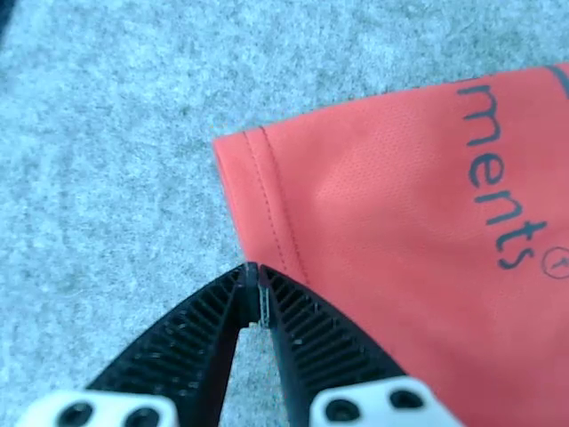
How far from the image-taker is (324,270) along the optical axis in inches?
5.61

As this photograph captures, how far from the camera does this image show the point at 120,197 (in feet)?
0.492

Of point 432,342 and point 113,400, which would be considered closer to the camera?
point 113,400

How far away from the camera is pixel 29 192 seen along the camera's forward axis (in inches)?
5.89

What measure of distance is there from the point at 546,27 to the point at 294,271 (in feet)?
0.445

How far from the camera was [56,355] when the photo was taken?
0.148 m

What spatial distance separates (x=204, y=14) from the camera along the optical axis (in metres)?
0.157

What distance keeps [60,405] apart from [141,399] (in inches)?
0.53

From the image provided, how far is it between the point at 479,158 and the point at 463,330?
6.1cm

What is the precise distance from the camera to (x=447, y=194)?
0.142 meters

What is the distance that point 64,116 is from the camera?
15.1cm

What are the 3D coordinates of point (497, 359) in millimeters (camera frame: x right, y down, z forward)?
(79, 54, 143)

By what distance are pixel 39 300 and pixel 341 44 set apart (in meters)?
0.148

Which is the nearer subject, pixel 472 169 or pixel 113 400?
pixel 113 400

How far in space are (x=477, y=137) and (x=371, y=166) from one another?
39mm

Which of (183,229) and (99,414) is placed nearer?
(99,414)

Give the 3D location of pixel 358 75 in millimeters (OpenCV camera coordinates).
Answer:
(32, -51, 156)

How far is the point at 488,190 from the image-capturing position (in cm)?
14.3

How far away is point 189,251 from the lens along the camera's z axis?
0.149 metres

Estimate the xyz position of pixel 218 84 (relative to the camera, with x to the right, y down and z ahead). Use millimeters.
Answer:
(-21, -47, 154)

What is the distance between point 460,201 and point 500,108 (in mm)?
35
